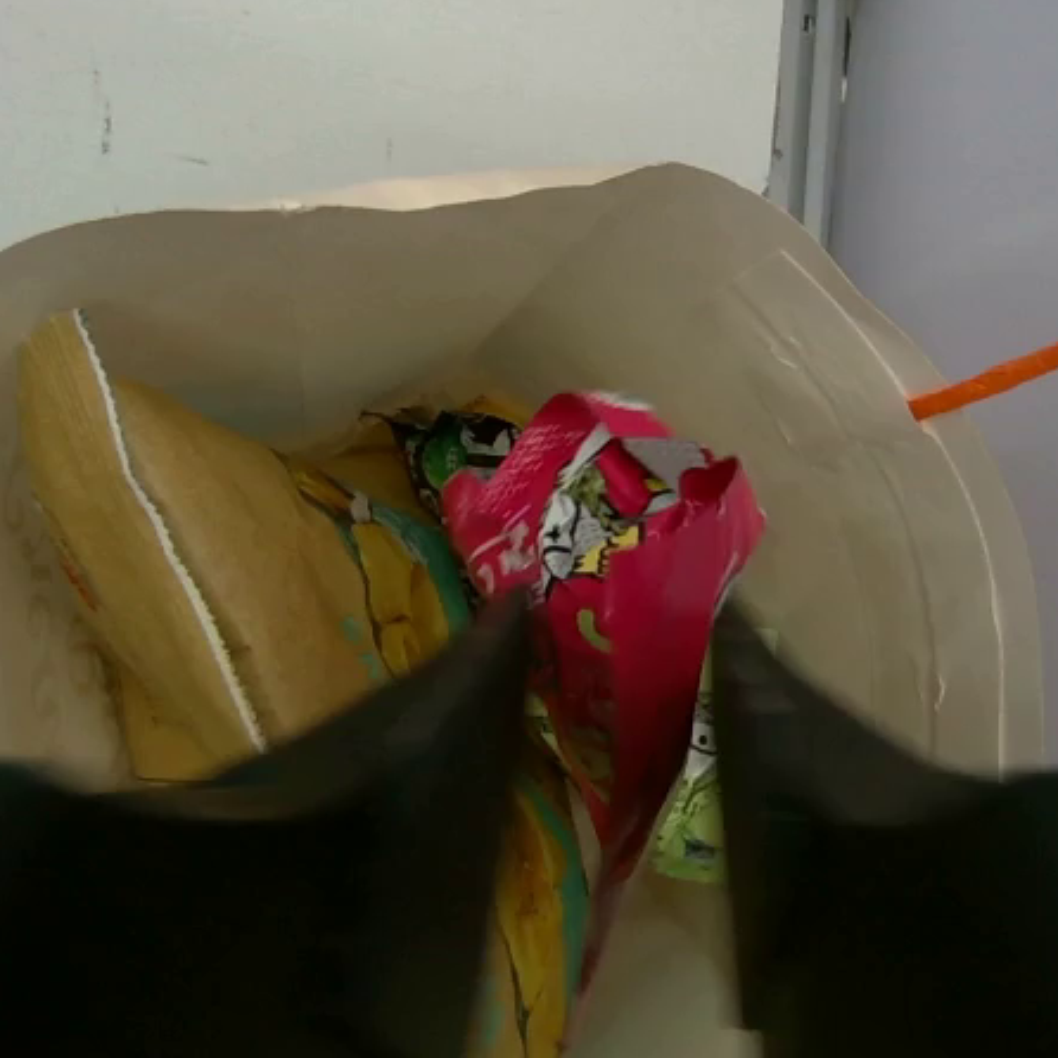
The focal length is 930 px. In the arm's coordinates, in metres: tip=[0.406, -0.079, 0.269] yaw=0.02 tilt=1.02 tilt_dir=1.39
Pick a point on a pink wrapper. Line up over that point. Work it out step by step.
Pink wrapper: at (610, 551)
Spot straight below the gripper: (618, 606)
Offset right in the picture ≈ -0.007 m
Offset up in the picture ≈ 0.007 m
Picture right, in the arm's axes = (cos(yaw), sin(yaw)) = (cos(0.02), sin(0.02)) = (1.000, 0.020)
Picture up, in the arm's axes = (-sin(yaw), cos(yaw)) = (-0.020, 1.000)
Move = offset right × picture right + offset up × picture up = -0.007 × (1.000, 0.020) + 0.007 × (-0.020, 1.000) = (-0.007, 0.007) m
Goal = tip + move = (0.406, -0.079) + (-0.007, 0.007) = (0.399, -0.072) m
Distance to move = √((-0.007)² + 0.007²) = 0.010 m
Lined up before moving (within 0.02 m)? 0.010 < 0.02, so yes
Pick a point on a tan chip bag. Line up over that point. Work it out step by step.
Tan chip bag: at (160, 584)
Spot straight below the gripper: (618, 606)
Offset right in the picture ≈ -0.069 m
Offset up in the picture ≈ 0.002 m
Picture right, in the arm's axes = (cos(yaw), sin(yaw)) = (cos(0.02), sin(0.02)) = (1.000, 0.020)
Picture up, in the arm's axes = (-sin(yaw), cos(yaw)) = (-0.020, 1.000)
Move = offset right × picture right + offset up × picture up = -0.069 × (1.000, 0.020) + 0.002 × (-0.020, 1.000) = (-0.069, 0.001) m
Goal = tip + move = (0.406, -0.079) + (-0.069, 0.001) = (0.337, -0.078) m
Distance to move = √((-0.069)² + 0.001²) = 0.069 m
Lined up before moving (within 0.02 m)? 0.069 ≥ 0.02, so no
